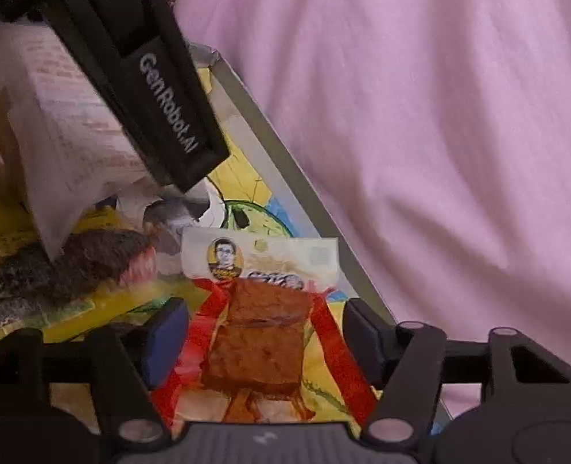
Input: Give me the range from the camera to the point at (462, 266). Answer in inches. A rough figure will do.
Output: That's 12 in.
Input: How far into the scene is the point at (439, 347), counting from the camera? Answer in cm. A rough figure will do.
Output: The point at (439, 347) sits about 9 cm away.
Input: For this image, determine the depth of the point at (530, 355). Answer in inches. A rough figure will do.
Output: 3 in from the camera.
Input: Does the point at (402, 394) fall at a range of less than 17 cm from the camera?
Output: yes
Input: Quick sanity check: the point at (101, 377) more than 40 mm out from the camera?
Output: yes
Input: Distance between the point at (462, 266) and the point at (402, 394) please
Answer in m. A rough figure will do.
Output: Somewhere around 0.26 m.
